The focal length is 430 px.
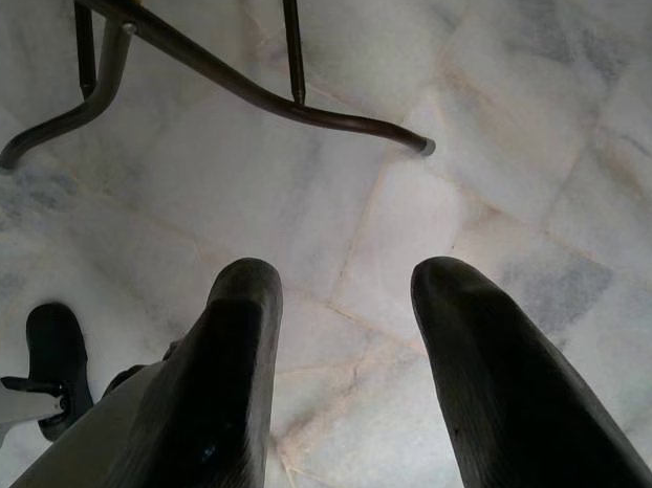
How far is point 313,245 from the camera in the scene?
0.640m

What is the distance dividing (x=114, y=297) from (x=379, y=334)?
39.9 cm

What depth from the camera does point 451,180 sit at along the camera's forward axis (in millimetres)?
649

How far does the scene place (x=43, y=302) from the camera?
2.046 ft

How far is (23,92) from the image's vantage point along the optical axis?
0.623m

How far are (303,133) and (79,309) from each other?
1.388ft

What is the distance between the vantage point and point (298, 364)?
2.110 feet

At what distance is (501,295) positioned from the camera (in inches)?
3.04

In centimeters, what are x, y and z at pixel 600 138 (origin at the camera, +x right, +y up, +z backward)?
(43.2, 16.6, -65.9)

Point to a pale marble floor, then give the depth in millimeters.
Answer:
[495, 130], 655 millimeters

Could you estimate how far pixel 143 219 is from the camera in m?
0.627

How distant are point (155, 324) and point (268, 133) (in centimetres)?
33.0

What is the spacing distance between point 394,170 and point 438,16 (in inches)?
10.00

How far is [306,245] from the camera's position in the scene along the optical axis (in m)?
0.640

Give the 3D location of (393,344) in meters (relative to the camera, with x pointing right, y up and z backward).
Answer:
(0.103, -0.153, -0.646)
